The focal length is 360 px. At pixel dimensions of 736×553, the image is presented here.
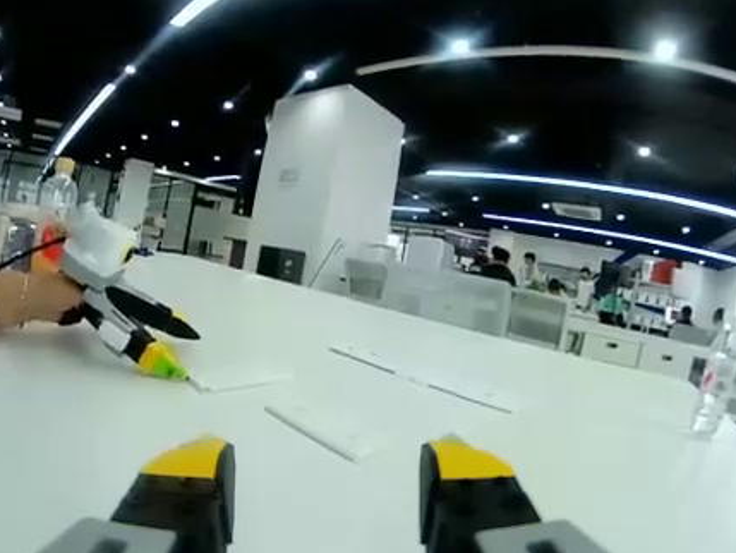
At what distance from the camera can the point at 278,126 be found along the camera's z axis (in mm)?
3425

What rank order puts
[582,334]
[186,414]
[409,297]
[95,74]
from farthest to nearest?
[95,74]
[582,334]
[409,297]
[186,414]

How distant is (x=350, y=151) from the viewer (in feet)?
10.573

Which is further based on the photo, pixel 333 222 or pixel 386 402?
pixel 333 222

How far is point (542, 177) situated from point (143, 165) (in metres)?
6.234

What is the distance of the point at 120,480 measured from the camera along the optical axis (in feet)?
0.487

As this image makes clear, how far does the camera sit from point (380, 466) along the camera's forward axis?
0.816 feet

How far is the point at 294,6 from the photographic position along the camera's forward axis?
2.266 metres

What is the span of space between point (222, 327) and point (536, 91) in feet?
11.973

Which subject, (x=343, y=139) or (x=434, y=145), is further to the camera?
(x=434, y=145)

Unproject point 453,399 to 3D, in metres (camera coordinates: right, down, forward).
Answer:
(0.112, 0.155, 0.434)

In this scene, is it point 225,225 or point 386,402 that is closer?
point 386,402

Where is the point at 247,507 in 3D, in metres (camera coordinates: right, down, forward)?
(-0.064, 0.133, 0.169)

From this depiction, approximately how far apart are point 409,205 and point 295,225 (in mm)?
2571

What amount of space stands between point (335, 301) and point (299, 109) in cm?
280.7

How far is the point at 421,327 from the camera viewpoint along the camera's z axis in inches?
39.00

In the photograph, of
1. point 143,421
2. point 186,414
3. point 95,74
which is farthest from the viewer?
point 95,74

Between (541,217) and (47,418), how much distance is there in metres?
6.511

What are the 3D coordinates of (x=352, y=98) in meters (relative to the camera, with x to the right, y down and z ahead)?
(-0.109, -1.669, 3.113)

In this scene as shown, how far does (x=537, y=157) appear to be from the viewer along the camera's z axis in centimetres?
437.3

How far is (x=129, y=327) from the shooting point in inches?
11.51

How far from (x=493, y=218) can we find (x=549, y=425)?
18.258 ft

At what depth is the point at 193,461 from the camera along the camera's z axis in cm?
8.7
